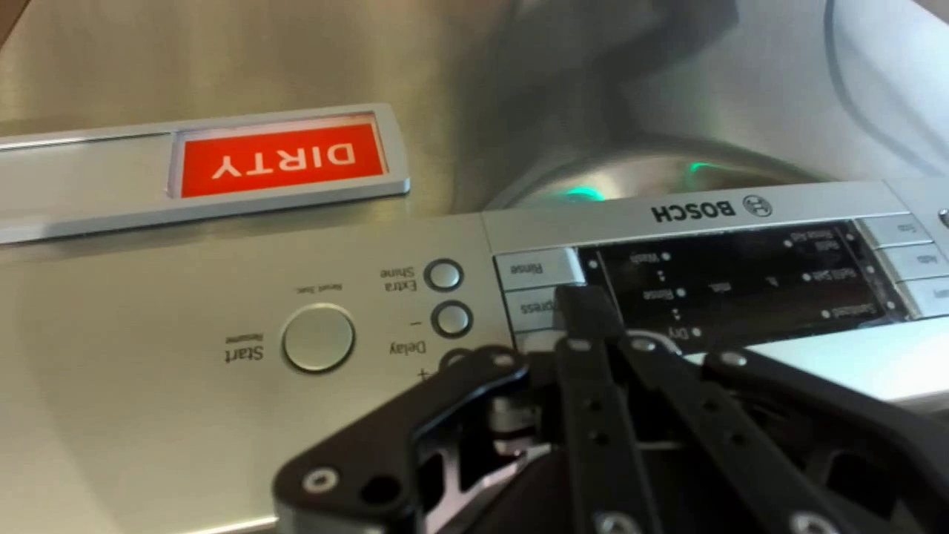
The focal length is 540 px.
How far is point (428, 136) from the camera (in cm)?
23.9
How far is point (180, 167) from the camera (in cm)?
20.1
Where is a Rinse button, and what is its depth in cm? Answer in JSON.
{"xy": [540, 268], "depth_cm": 18.4}
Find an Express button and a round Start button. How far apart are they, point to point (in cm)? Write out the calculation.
Express button: pixel (528, 308), depth ≈ 17.5 cm
Round Start button: pixel (318, 339), depth ≈ 16.2 cm
Difference across the image ≈ 6.4 cm
Depth difference = 17.5 − 16.2 = 1.3 cm
Total distance = √(difference across the image² + depth difference²) = √(6.4² + 1.3²) = 6.5 cm
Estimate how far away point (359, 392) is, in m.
0.155
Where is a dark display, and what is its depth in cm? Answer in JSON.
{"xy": [749, 277], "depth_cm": 19.5}
